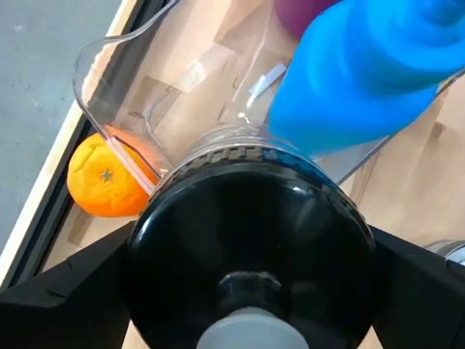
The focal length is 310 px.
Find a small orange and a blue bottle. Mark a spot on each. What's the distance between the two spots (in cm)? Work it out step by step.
Small orange: pixel (107, 193), depth ≈ 23.7 cm
Blue bottle: pixel (383, 47), depth ≈ 10.7 cm
Difference across the image ≈ 15.2 cm
Depth difference = 23.7 − 10.7 = 13.0 cm
Total distance = √(difference across the image² + depth difference²) = √(15.2² + 13.0²) = 20.0 cm
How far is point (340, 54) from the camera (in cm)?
14.1
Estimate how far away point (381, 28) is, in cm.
10.7
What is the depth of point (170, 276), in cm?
7.7
